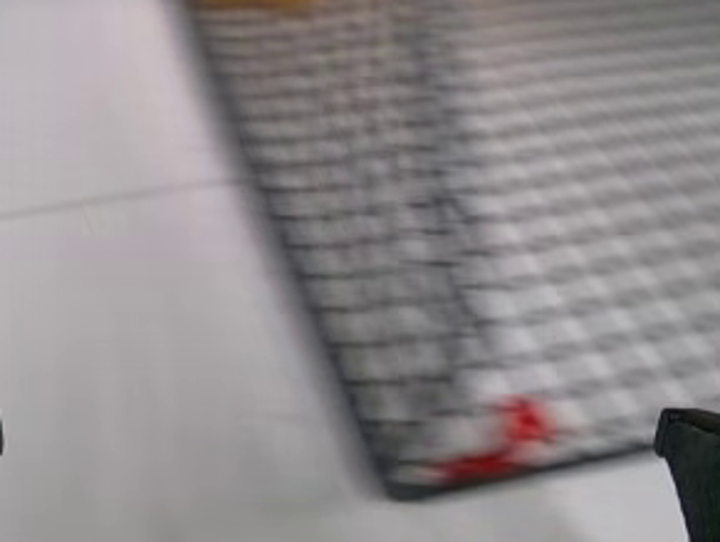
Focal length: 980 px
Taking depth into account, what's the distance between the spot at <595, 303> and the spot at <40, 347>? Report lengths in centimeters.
13.6 centimeters

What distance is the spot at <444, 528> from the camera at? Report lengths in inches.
7.7 inches

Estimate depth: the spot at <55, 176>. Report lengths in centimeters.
27.8 centimeters

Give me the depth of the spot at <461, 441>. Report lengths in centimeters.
21.4 centimeters

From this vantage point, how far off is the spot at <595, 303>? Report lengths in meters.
0.250 meters

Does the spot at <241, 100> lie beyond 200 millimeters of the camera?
yes

